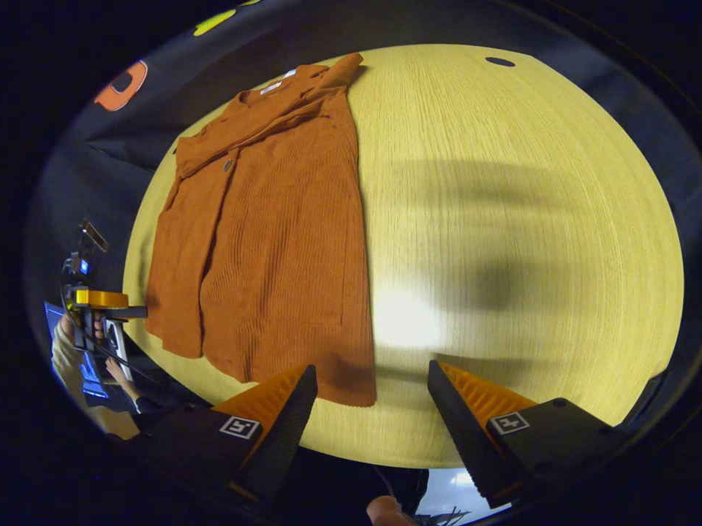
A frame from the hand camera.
[request] Estimate how far from the lens the worktop at (525,219) is. Answer in inches.
[reply] around 5.8 inches
[request] How far is the garment at (268,234) from me, looking through this camera in inches?
[reply] around 9.0 inches
[request] How far does the surface at (423,296) lie from the point of view of this shot in inches?
[reply] around 6.6 inches
[request] Distance from the worktop at (525,219) to the garment at (268,234) in inches?
[reply] around 9.3 inches
[request] Depth reading at the surface at (284,237) in inches?
[reply] around 8.5 inches
[request] Depth estimate for the surface at (313,352), please. Answer in inches.
[reply] around 7.1 inches
[request] The surface at (263,149) — depth in inches?
[reply] around 10.7 inches
